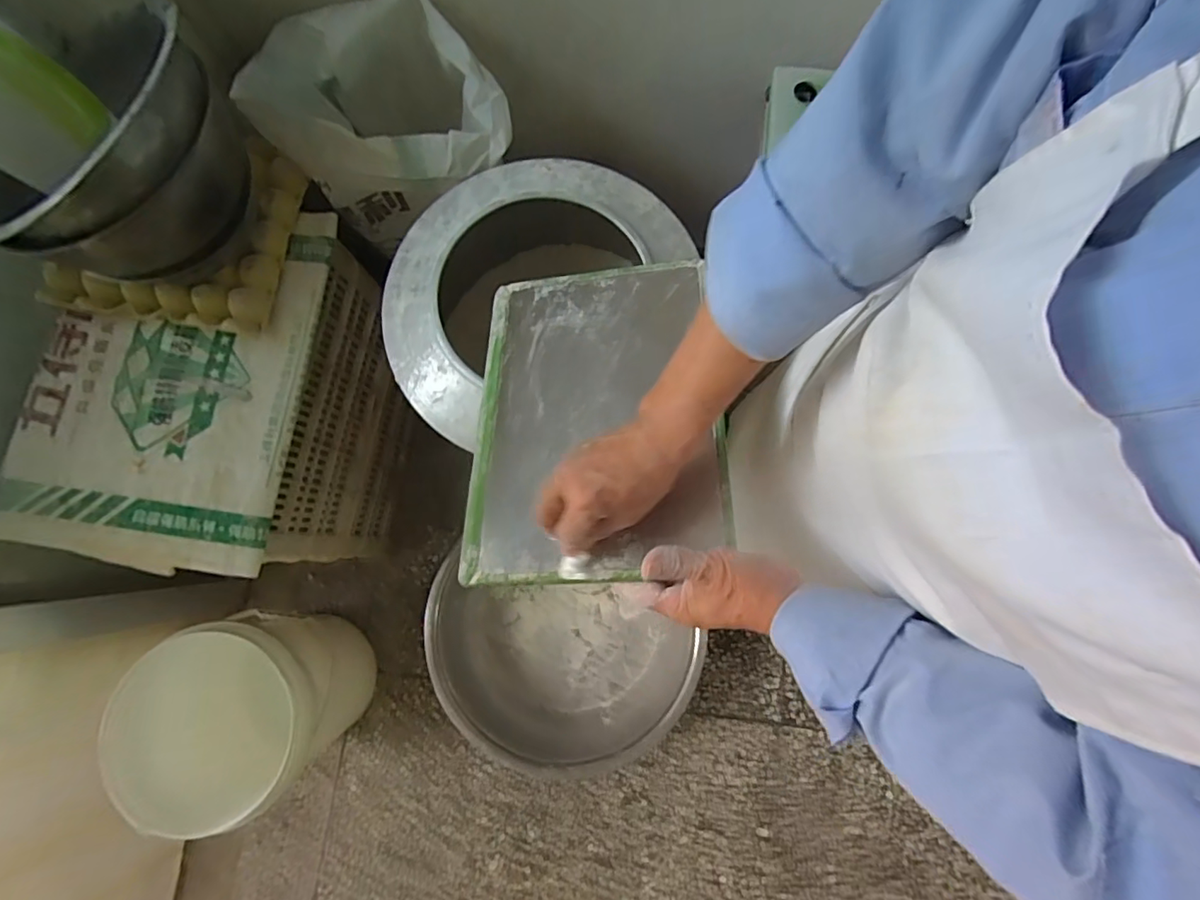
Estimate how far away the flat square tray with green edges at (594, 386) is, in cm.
50.3
